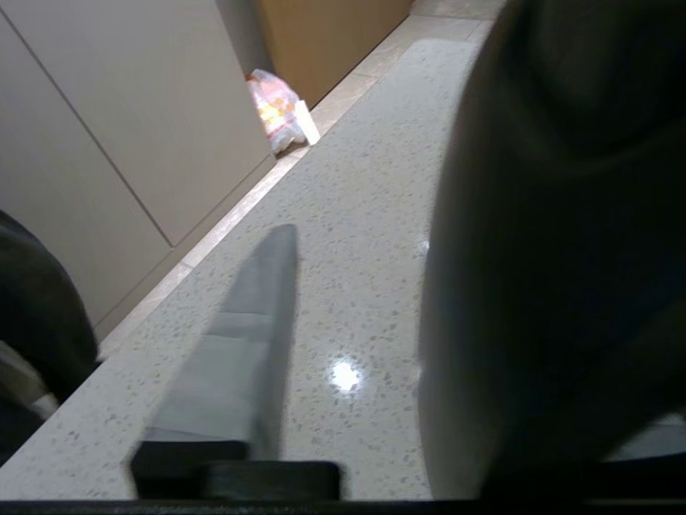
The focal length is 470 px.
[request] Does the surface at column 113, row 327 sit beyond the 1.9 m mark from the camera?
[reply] No
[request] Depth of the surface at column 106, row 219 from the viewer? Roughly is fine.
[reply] Approx. 1.3 m
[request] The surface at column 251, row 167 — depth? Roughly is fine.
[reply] Approx. 1.8 m
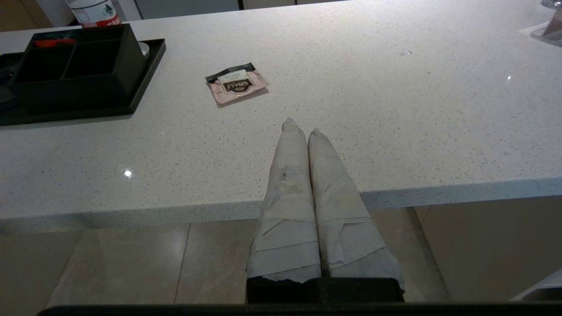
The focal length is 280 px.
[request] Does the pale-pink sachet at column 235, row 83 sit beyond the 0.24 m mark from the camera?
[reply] Yes
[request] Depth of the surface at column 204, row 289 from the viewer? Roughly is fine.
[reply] Approx. 1.2 m
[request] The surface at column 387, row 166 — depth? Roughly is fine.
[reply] Approx. 0.4 m
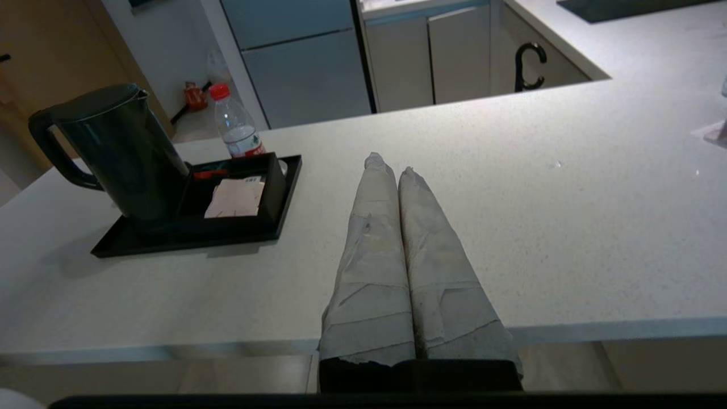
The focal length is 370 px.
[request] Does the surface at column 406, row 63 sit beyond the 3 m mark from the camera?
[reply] No
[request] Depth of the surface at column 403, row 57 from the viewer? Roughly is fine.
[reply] Approx. 2.0 m
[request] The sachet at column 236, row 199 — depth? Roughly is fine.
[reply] Approx. 0.6 m
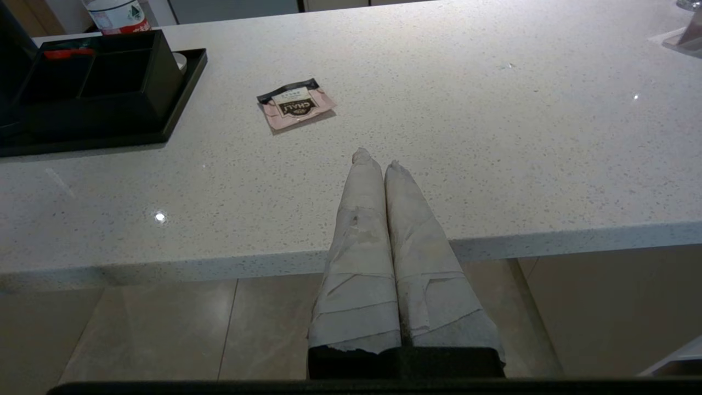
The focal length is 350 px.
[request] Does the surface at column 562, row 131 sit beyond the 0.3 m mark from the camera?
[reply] Yes
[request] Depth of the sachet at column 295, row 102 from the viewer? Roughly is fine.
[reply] Approx. 0.5 m
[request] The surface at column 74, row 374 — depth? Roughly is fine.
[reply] Approx. 1.2 m
